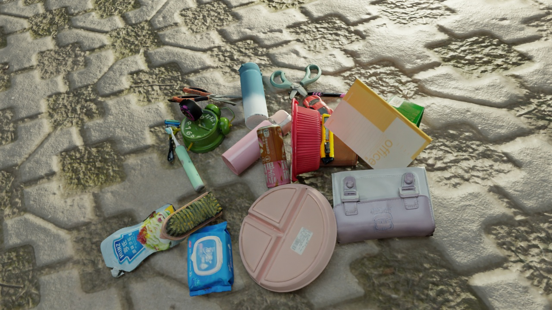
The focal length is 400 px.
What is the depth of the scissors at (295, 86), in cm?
111.0
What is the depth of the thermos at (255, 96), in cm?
109.6
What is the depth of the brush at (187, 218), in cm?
87.9
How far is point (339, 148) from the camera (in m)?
0.952
